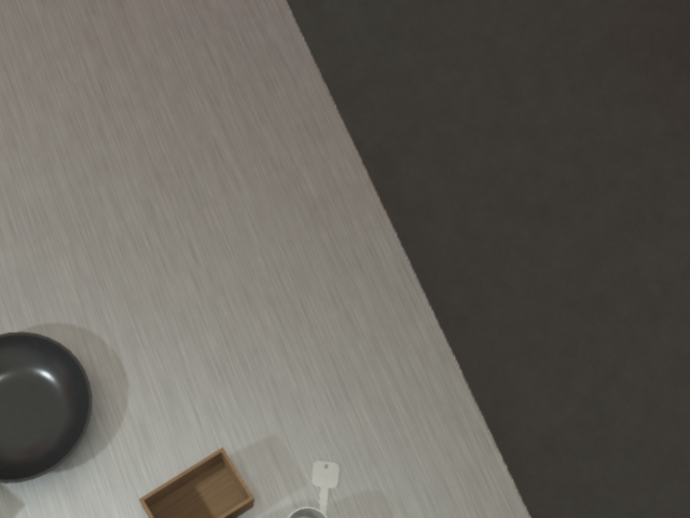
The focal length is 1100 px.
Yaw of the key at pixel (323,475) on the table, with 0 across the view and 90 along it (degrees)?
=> 84°
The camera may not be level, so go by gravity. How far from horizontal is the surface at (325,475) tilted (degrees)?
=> 0°
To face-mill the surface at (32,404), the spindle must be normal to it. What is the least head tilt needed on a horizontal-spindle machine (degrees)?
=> 90°
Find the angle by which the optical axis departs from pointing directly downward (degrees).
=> 22°
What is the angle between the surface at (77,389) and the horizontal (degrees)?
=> 47°
